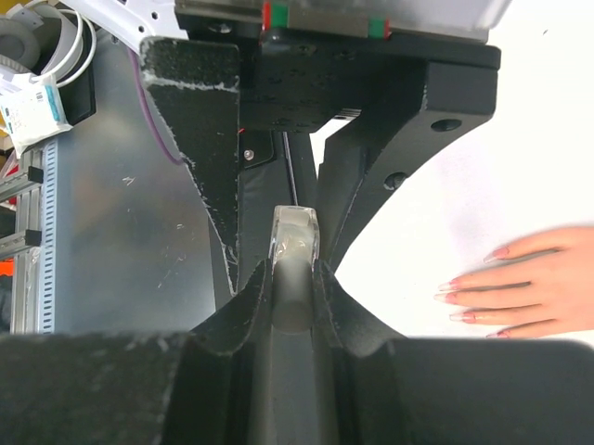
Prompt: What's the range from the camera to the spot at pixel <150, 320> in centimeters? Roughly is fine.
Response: 52

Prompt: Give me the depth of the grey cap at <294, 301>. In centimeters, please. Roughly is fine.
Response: 12

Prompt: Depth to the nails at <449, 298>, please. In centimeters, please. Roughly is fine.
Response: 36

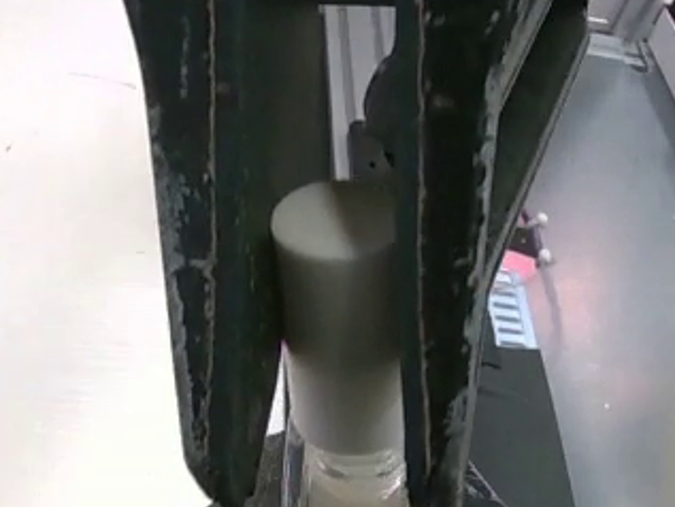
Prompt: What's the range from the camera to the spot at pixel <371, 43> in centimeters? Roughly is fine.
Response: 73

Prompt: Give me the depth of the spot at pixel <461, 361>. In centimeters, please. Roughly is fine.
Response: 8

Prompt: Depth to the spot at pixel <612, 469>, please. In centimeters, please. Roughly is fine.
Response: 49

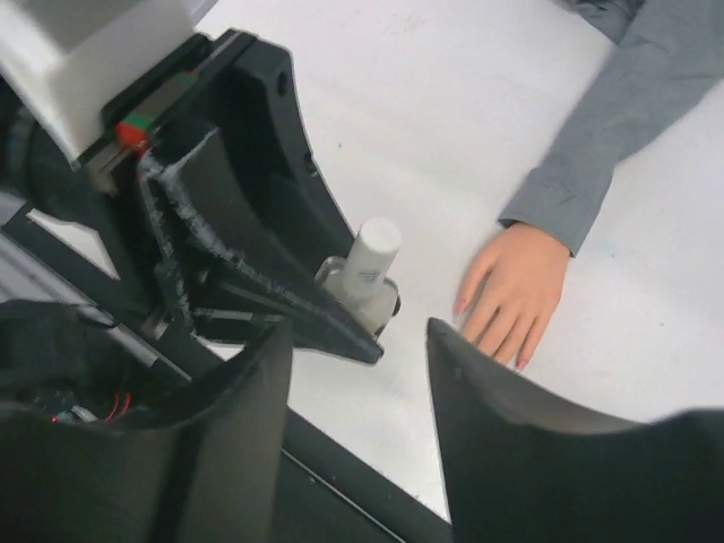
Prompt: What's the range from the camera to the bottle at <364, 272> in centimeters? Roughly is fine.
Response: 16

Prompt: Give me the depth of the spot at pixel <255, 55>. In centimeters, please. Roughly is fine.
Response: 14

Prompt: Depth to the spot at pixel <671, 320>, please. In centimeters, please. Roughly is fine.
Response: 42

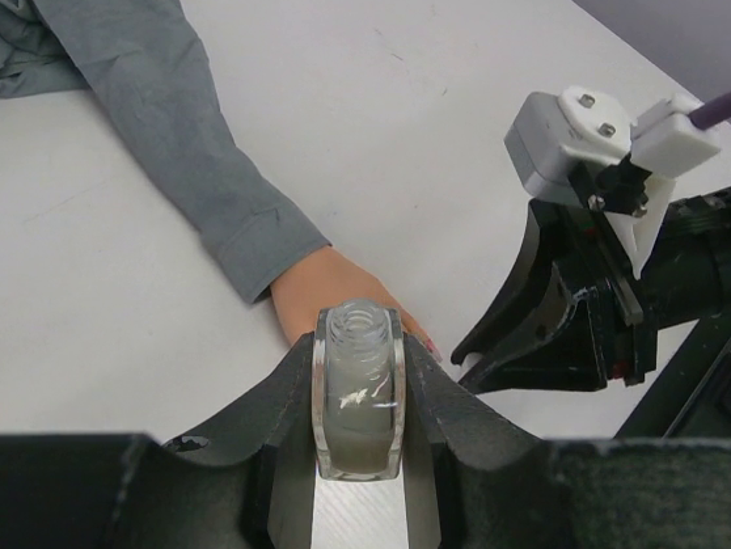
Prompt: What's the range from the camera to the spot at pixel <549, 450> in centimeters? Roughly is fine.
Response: 4

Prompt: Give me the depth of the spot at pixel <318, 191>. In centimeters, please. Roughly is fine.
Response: 47

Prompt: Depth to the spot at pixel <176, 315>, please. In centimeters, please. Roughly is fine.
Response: 40

